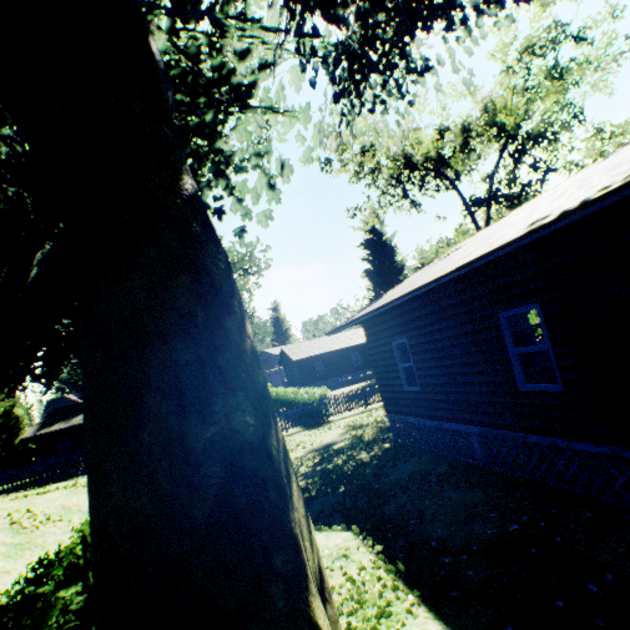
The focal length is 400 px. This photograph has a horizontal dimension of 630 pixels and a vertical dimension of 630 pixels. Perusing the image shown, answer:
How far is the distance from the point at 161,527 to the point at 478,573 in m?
3.95

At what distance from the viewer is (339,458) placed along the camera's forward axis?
545 inches

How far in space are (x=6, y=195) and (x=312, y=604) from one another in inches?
535

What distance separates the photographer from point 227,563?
2.82 m

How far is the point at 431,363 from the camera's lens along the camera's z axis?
35.2 ft

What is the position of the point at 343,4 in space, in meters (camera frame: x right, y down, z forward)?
(0.51, -5.44, 7.54)

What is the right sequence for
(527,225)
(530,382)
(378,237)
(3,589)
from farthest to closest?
1. (378,237)
2. (530,382)
3. (3,589)
4. (527,225)

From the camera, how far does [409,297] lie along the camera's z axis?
8.70 m

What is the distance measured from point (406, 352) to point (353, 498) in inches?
259

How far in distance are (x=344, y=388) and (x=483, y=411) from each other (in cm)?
3487

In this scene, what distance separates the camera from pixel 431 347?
34.7ft

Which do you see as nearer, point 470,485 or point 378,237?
point 470,485

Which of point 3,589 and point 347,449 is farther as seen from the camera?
point 347,449

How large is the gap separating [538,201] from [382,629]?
1022cm

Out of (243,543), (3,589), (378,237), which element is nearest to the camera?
(243,543)

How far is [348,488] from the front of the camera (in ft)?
34.2

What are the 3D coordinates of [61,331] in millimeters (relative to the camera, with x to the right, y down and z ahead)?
(-22521, 1603, 35596)

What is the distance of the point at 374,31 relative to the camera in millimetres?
11251

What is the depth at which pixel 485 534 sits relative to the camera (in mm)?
6401

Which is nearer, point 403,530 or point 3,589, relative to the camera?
point 403,530

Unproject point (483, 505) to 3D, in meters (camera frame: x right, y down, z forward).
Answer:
(3.27, 3.73, 7.46)

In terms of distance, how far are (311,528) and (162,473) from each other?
1.75 meters

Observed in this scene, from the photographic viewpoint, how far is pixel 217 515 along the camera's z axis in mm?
2937
